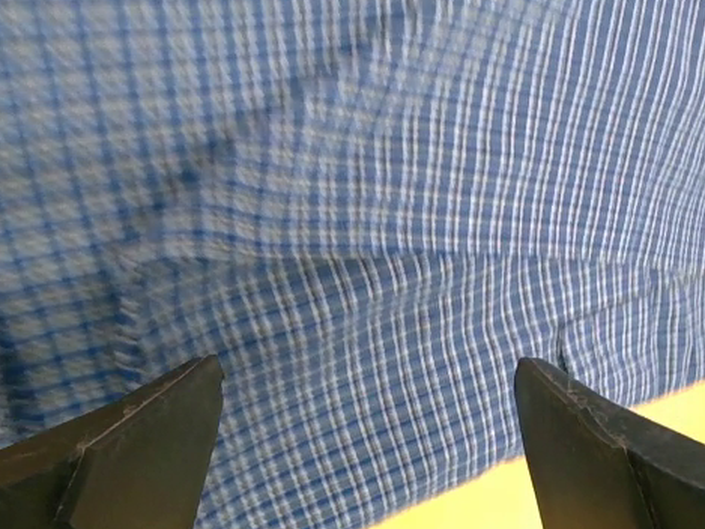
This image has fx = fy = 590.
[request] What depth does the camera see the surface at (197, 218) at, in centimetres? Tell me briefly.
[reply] Measured from the camera, the surface at (197, 218) is 17.6 cm away.
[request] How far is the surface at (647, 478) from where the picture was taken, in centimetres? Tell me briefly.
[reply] The range from the camera to the surface at (647, 478) is 7.0 cm.
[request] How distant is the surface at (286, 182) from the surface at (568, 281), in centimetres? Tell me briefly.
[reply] distance from the surface at (568, 281) to the surface at (286, 182) is roughly 12.5 cm
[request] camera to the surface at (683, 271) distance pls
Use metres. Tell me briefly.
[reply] The depth of the surface at (683, 271) is 0.263 m.
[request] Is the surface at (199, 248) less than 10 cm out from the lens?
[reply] No.
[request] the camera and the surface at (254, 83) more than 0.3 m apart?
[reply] No.
